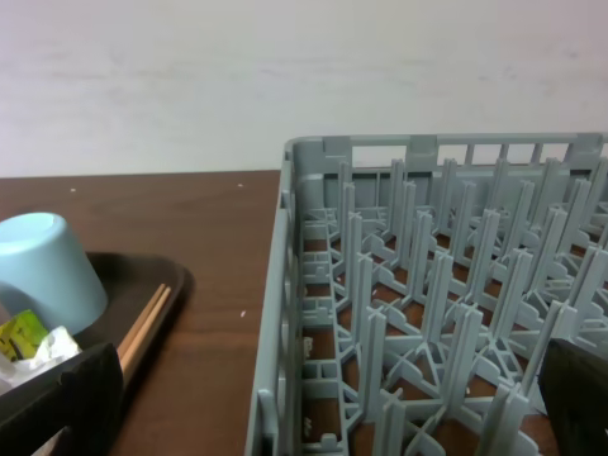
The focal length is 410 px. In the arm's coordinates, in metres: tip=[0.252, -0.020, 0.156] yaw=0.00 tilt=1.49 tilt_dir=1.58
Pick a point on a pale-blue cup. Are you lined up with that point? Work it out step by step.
Pale-blue cup: pixel (38, 272)
Where the gripper would land if lowered vertically: below the picture
Gap right in the picture: about -0.215 m
Gap up in the picture: about 0.171 m
Picture right, in the arm's axes = (cos(yaw), sin(yaw)) = (cos(0.00), sin(0.00)) = (1.000, 0.000)
Picture up, in the arm's axes = (-sin(yaw), cos(yaw)) = (0.000, 1.000)
Move = gap right * picture right + gap up * picture up = -0.215 * (1.000, 0.000) + 0.171 * (0.000, 1.000) = (-0.215, 0.171) m
Target = tip + move = (0.252, -0.020) + (-0.215, 0.171) = (0.037, 0.151) m
Length of the move = sqrt((-0.215)^2 + 0.171^2) = 0.275 m
Lined up (within 0.02 m)? 0.275 >= 0.02, so no
